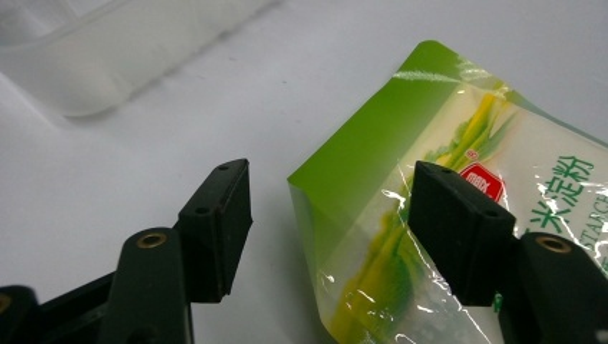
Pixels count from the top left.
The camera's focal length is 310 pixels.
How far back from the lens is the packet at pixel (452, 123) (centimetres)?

15.0 centimetres

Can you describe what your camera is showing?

A shiny green and white packet with Chinese writing lies on a pale surface between and beneath black gripper fingers, with part of a translucent plastic container at the upper left.

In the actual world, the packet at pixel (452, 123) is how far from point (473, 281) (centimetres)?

9.8 centimetres

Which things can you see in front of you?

Green and white packet, translucent plastic container

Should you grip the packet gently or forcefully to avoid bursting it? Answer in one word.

Gently

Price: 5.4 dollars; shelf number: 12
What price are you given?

5.4 dollars

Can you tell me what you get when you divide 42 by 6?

Dividing 42 by 6 gives 7.

